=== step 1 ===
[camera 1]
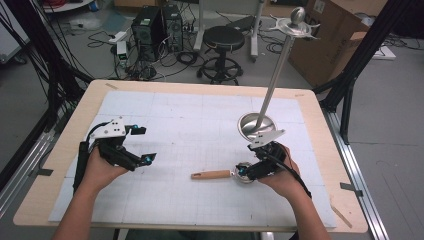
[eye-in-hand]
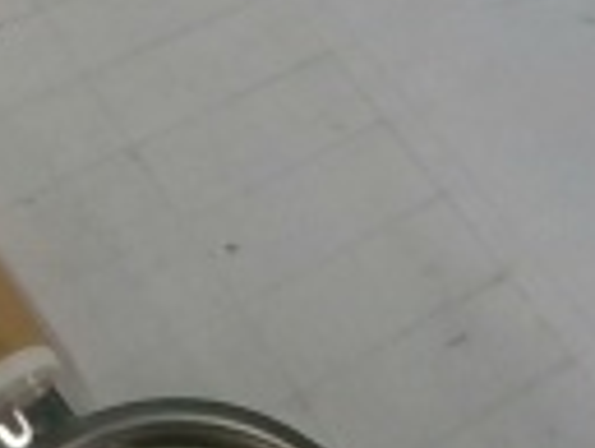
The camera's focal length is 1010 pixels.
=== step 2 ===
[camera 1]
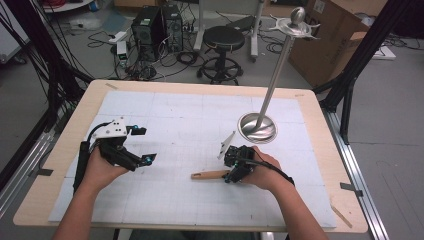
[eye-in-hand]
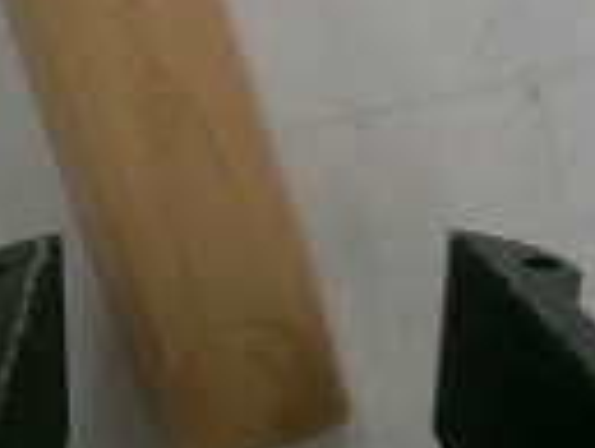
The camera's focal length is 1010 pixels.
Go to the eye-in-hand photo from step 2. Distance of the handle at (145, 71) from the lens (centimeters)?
11 cm
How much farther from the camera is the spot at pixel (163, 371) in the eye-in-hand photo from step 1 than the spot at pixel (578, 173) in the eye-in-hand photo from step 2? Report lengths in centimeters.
4 cm
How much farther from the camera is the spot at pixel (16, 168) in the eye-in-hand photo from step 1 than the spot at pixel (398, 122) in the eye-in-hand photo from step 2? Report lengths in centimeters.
6 cm
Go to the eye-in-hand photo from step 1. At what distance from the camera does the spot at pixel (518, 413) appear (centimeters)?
18 cm
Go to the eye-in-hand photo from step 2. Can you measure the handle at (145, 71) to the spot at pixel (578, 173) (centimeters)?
6 cm
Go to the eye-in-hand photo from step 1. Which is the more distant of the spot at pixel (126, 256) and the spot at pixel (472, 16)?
the spot at pixel (472, 16)
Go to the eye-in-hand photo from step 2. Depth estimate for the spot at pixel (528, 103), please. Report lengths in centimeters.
13 cm
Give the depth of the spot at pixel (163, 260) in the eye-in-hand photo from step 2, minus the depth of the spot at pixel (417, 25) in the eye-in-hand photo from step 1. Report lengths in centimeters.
-12 cm
